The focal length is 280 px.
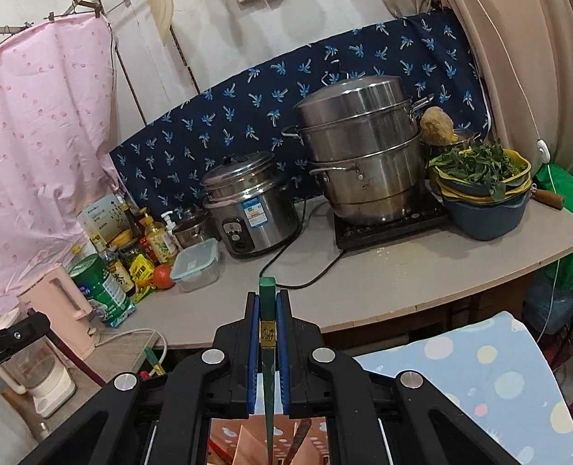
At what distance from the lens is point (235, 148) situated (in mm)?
966

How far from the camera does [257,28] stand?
2.780ft

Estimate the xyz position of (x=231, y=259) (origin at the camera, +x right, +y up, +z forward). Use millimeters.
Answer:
(-169, -83, 862)

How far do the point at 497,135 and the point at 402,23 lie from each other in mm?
477

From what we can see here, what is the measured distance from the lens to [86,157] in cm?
86.8

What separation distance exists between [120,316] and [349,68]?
1055 millimetres

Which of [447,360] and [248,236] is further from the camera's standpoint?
[248,236]

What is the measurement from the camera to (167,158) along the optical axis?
3.325ft

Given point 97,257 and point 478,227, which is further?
point 97,257

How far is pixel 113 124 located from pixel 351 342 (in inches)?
49.22

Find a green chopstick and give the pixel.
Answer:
(268,336)

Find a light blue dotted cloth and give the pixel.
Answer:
[495,381]

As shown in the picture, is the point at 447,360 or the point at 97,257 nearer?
the point at 447,360

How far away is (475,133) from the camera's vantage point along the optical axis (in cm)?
67.4

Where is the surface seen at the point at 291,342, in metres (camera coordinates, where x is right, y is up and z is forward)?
(0.002, -0.034, 0.084)

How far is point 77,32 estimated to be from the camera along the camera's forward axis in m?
0.692

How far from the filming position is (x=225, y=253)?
918mm

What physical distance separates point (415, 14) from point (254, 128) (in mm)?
735

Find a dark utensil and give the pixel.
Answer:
(297, 438)

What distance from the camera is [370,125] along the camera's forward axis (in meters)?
0.526
